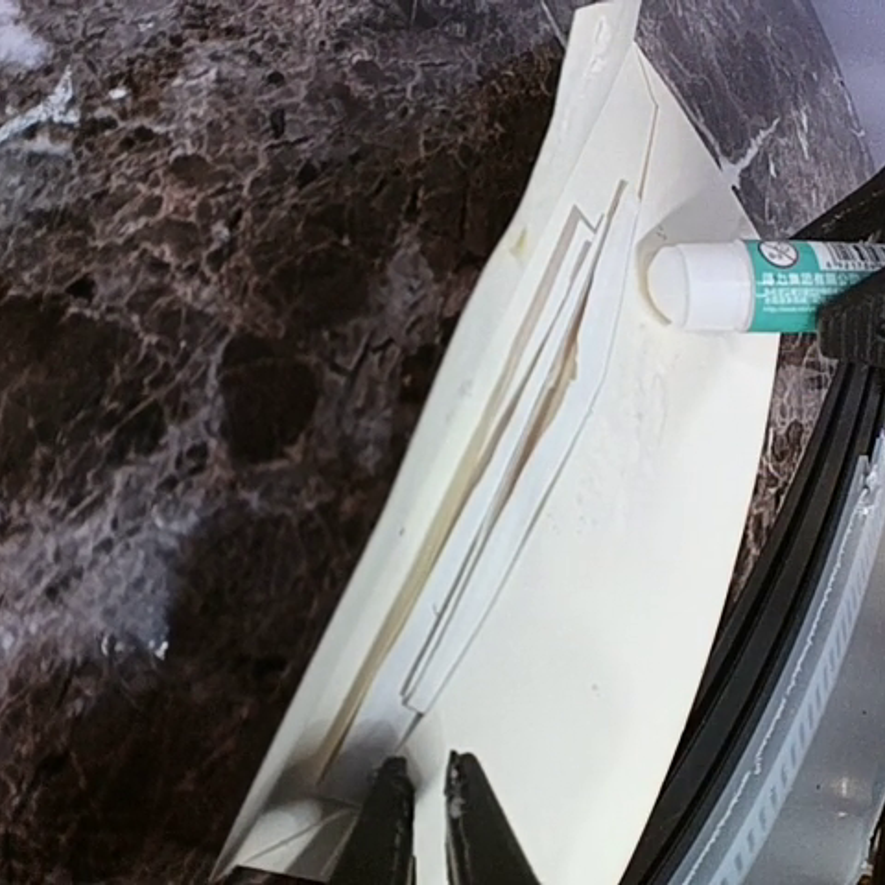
[request] To slide the envelope horizontally in the image until it touches the white cap at x=699, y=281, which way does the envelope move, right or left?
[reply] right
[request] With scissors working down from the picture's top, which of the white cap at x=699, y=281 or the envelope do they reach first?
[reply] the white cap
[request] Which gripper side, right or left, should face the white cap at x=699, y=281 for a sideways push, as the camera sees it?
[reply] right
